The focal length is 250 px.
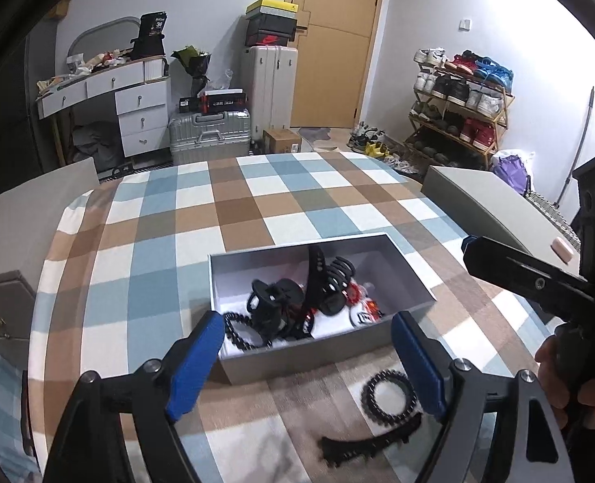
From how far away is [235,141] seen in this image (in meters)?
1.335

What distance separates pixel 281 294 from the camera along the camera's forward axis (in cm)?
20.0

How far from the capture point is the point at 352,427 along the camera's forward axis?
16.1 cm

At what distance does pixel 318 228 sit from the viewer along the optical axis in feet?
1.159

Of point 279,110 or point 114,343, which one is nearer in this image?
point 114,343

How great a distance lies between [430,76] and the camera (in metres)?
1.158

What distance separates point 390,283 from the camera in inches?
9.93

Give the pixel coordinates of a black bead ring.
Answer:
[389,395]

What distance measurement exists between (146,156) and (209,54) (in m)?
0.832

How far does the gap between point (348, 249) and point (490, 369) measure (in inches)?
8.85

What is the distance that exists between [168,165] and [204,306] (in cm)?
151.2

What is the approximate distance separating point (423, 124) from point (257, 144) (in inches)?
44.77

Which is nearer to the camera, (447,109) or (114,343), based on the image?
(114,343)

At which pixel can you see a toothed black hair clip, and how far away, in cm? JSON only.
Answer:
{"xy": [368, 444], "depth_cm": 14.1}

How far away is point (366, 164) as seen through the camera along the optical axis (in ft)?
1.836

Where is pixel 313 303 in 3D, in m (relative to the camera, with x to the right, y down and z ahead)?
(0.014, 0.055, 0.217)

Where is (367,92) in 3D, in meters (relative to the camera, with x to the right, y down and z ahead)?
(0.674, -1.497, 2.103)

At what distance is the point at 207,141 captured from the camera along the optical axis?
49.81 inches

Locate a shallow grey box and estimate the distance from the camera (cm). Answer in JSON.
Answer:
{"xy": [267, 360], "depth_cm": 16.0}

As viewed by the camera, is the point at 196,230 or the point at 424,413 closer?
the point at 424,413

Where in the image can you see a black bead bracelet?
[242,334]

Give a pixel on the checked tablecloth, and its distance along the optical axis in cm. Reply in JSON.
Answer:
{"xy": [267, 200], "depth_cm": 39.4}
